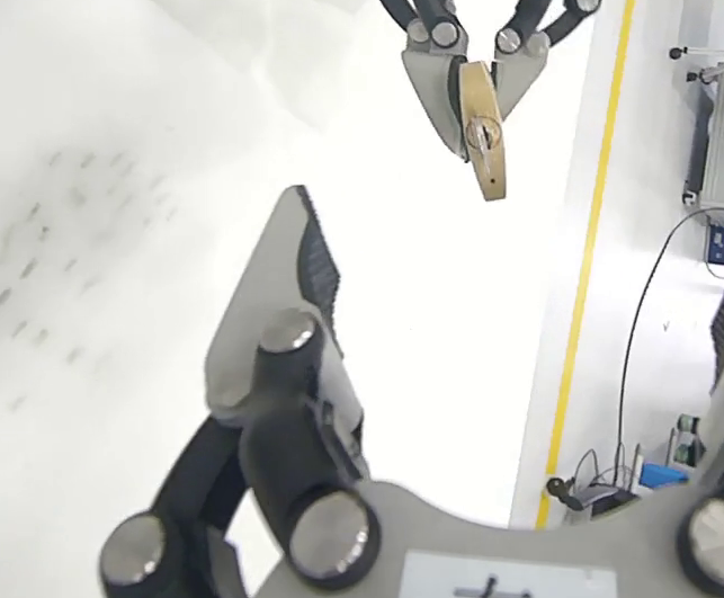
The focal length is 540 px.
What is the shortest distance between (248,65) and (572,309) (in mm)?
2086

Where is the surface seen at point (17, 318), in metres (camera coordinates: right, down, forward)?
(-0.146, 0.006, 0.277)

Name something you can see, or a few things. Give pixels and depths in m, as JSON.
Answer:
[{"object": "padlock", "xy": [494, 172], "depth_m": 0.174}]

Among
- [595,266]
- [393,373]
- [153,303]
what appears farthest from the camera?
[595,266]

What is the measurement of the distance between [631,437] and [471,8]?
2.966m

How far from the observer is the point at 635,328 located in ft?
8.745

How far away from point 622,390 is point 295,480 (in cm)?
293.3

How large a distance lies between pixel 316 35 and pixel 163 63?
0.309 ft

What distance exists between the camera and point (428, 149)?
410 millimetres

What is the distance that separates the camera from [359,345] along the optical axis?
41.3 cm

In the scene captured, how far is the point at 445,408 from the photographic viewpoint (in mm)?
496

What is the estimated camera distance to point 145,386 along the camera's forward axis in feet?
1.057

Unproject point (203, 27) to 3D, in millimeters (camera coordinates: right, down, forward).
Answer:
(-84, -141, 287)

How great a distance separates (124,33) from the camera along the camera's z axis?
26.7cm

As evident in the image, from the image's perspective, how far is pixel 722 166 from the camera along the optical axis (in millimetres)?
2735

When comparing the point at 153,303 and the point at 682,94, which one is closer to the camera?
the point at 153,303

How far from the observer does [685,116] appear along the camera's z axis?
8.939 feet

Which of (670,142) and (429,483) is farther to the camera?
(670,142)
